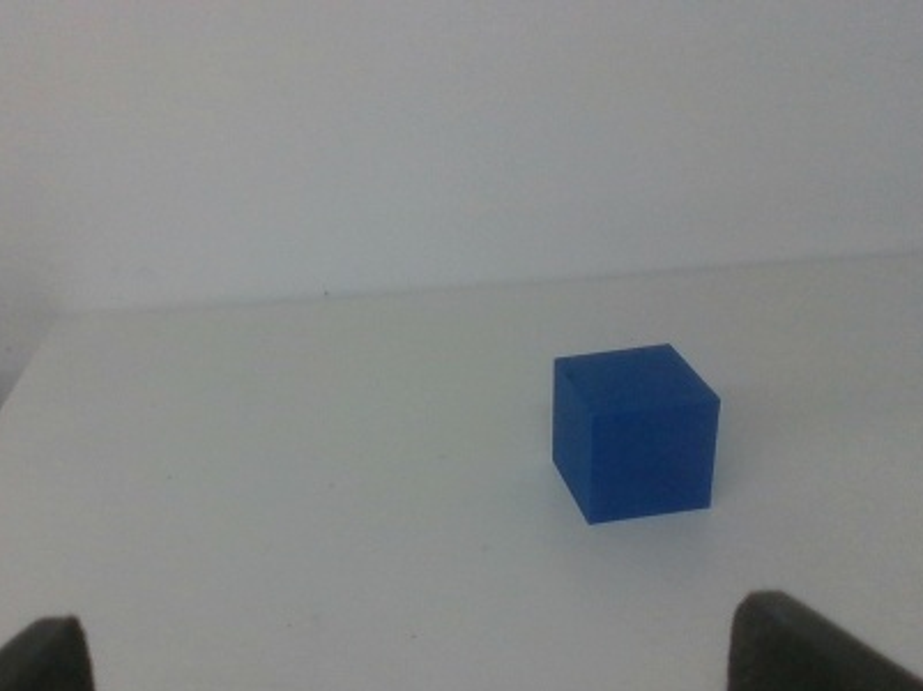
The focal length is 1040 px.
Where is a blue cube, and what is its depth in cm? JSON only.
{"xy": [634, 427], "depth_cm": 39.4}
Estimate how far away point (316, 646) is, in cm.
36.7
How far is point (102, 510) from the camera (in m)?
0.455
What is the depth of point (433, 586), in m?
0.392
